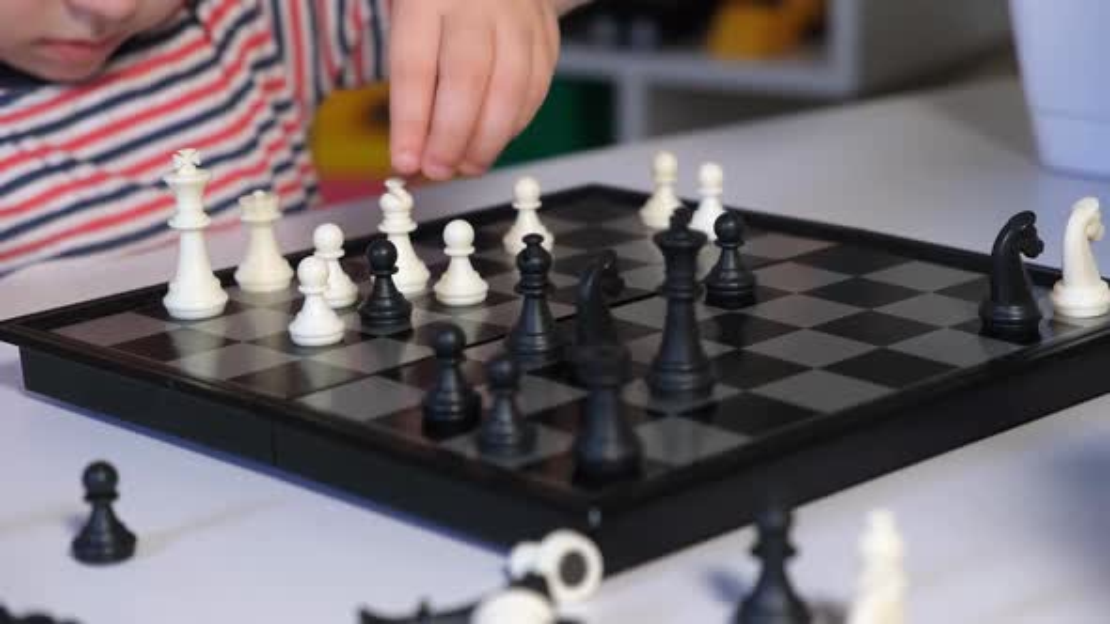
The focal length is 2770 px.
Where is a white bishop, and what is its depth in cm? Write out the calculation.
Location: (399, 237)
Endpoints: (390, 179), (414, 292)
Span in pixels = √((414 − 390)² + (292 − 179)²) = 116 px
Physical span ≈ 4.7 cm
Distance = focal length × physical span ÷ span in pixels = 2770 × 4.7 ÷ 116 = 112.2 cm
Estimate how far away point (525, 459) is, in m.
0.889
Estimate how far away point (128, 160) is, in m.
1.439
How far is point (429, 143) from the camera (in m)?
1.201
